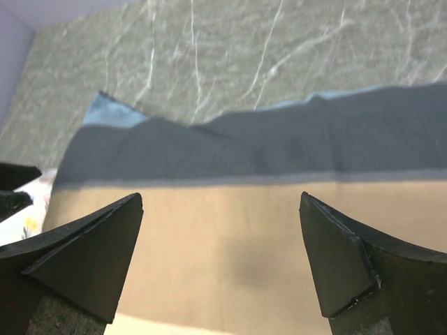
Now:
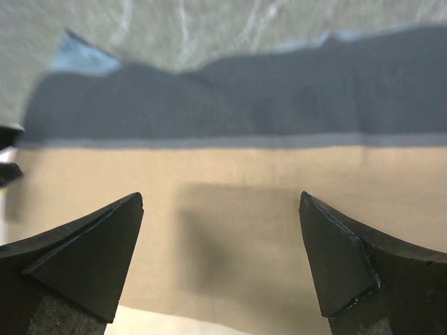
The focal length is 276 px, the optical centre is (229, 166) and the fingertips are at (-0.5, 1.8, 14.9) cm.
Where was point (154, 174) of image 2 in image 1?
[174, 206]
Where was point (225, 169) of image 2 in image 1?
[231, 203]
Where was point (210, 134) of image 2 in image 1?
[219, 174]
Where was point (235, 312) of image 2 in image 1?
[242, 320]
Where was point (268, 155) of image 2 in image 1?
[265, 191]
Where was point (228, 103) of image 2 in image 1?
[233, 149]
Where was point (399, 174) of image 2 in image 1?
[367, 201]
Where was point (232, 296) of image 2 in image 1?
[237, 306]
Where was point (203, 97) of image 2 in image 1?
[214, 144]
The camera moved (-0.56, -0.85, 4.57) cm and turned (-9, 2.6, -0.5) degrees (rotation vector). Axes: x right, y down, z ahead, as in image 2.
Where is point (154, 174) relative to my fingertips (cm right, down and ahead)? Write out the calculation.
In image 1: (174, 206)
Lens distortion: small
Corrected for the turn = (174, 206) rotated by (9, -2.6, 0.5) degrees = (161, 162)
Parallax in y = 162 − 174 = -12 px
Pixels from centre = 162 − 166 = -4 px
Depth = (focal length × move down − pixels from centre × move ahead) / parallax = (276 × (-0.85) − (-4) × 4.57) / (-12) = (-234.6 − (-18.28)) / (-12) = -216.32 / (-12) = 18.0 cm
Right of the camera = (x − centre x) × depth / focal length = (154 − 229) × 18.0 / 276 = -4.9 cm
Down from the camera = (y − centre y) × depth / focal length = (174 − 166) × 18.0 / 276 = 0.5 cm
From the fingertips = (right, down, depth) − fingertips = (-4.9, 0.5, 18.0) − (-0.5, 1.8, 14.9) = (-4.4, -1.3, 3.1) cm
Between the fingers? no
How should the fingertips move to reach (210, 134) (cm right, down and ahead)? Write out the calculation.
In image 1: (219, 174)
Lens distortion: small
Corrected for the turn = (219, 174) rotated by (9, -2.6, 0.5) degrees = (206, 130)
Parallax in x = 206 − 210 = -4 px, too small to triangulate
Estimated depth ≈ 17.9 cm
Right of the camera = (x − centre x) × depth / focal length = (210 − 229) × 17.9 / 276 = -1.2 cm
Down from the camera = (y − centre y) × depth / focal length = (134 − 166) × 17.9 / 276 = -2.1 cm
From the fingertips = (right, down, depth) − fingertips = (-1.2, -2.1, 17.9) − (-0.5, 1.8, 14.9) = (-0.7, -3.9, 3.0) cm
Between the fingers? no
